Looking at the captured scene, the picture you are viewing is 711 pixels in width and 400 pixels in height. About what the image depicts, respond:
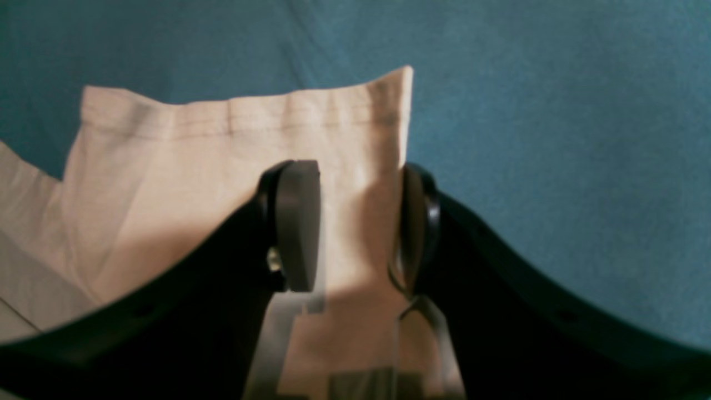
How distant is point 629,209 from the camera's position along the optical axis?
0.10 metres

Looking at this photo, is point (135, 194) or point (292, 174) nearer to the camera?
point (292, 174)

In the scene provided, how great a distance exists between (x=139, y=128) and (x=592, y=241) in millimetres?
196

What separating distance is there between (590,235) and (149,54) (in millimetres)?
206

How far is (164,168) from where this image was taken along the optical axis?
0.15 meters

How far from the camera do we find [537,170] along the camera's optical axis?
0.11 metres

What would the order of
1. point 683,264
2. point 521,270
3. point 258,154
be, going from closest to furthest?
point 521,270, point 683,264, point 258,154

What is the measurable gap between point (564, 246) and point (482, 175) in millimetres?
37

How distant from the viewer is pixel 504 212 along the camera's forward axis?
0.361ft

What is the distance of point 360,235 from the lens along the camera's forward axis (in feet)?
0.37

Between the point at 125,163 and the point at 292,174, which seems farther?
the point at 125,163

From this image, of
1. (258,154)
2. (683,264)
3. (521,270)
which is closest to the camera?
(521,270)

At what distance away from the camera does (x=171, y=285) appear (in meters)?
0.06

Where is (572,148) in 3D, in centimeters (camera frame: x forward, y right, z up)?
(10.4, 7.4, 1.8)

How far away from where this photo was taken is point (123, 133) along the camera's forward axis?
0.15m

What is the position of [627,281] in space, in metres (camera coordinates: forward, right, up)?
(0.101, 0.091, -0.027)

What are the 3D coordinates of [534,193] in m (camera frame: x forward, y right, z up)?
(0.107, 0.063, 0.003)

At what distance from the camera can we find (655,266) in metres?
0.10

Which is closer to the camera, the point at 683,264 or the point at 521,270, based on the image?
the point at 521,270

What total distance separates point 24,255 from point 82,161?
7.0 cm

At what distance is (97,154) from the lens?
0.477ft

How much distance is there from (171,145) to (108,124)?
0.03m

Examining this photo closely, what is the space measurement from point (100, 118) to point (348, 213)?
5.17 inches
